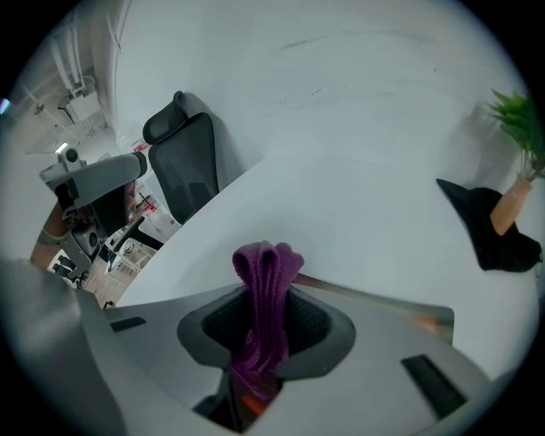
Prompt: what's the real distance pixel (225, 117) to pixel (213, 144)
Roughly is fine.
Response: 0.11 metres

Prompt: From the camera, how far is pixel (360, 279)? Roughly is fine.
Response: 0.11 metres

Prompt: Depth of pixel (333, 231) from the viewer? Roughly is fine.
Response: 0.17 metres

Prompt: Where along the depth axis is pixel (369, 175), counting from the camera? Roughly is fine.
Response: 0.23 metres

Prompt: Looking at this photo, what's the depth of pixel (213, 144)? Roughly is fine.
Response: 0.45 metres

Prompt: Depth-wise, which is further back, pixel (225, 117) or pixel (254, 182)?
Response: Pixel (225, 117)

